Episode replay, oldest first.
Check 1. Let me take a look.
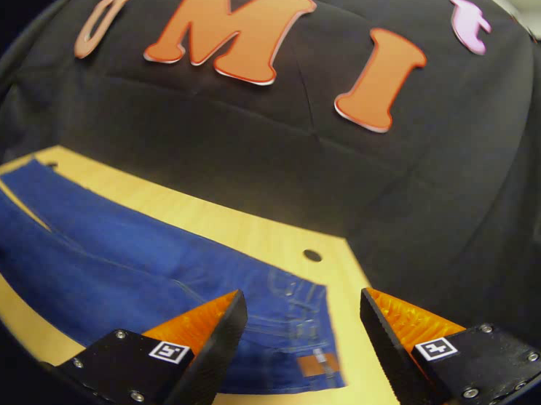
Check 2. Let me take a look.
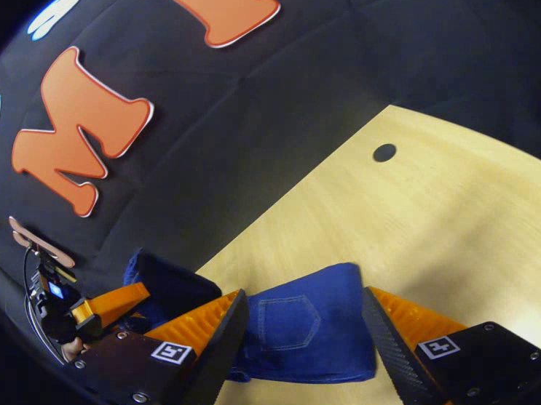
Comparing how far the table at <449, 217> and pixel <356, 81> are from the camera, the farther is pixel <356, 81>.
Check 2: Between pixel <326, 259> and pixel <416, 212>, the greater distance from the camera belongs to pixel <326, 259>.
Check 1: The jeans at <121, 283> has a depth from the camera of 27 cm.
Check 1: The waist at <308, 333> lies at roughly 29 cm from the camera.
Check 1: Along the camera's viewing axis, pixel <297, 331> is 29 cm out.
